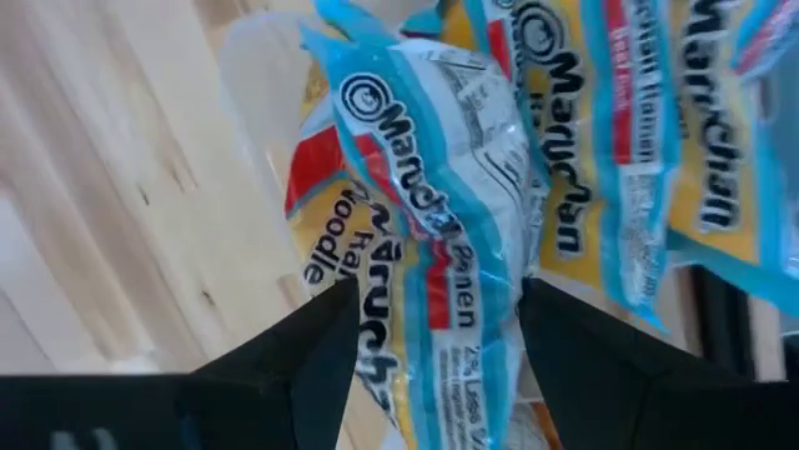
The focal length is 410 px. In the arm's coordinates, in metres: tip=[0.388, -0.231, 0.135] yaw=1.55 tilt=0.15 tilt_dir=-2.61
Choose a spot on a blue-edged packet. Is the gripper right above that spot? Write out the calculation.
Blue-edged packet: at (431, 213)
Spot straight below the gripper: (445, 296)
Error right in the image ≈ -0.003 m
Error up in the image ≈ 0.023 m
Image right, in the arm's axes = (cos(yaw), sin(yaw)) = (cos(1.55), sin(1.55)) = (0.021, 1.000)
Image up, in the arm's axes = (-sin(yaw), cos(yaw)) = (-1.000, 0.021)
Move = error right × image right + error up × image up = -0.003 × (0.021, 1.000) + 0.023 × (-1.000, 0.021) = (-0.023, -0.003) m
New position = tip + move = (0.388, -0.231) + (-0.023, -0.003) = (0.365, -0.234) m
Distance to move = √((-0.023)² + (-0.003)²) = 0.023 m
Lined up (within 0.02 m)? 0.023 ≥ 0.02, so no
